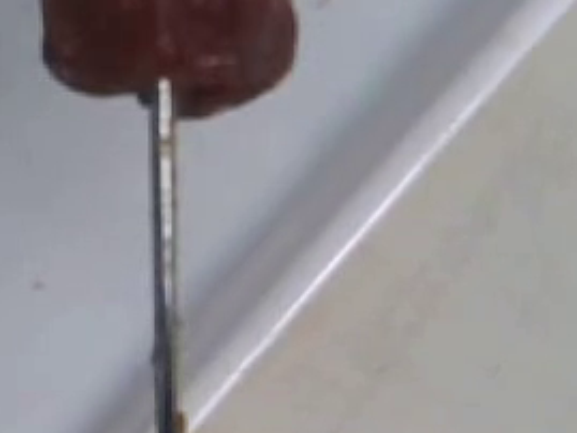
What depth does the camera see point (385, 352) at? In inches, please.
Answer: about 7.9 in
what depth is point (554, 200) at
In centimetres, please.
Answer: about 19.7 cm
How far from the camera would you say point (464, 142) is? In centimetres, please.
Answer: about 20.4 cm
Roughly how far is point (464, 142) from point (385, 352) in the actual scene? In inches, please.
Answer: about 1.6 in
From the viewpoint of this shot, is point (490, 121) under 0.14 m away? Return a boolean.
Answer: false
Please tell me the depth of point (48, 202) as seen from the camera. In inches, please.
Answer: about 9.0 in
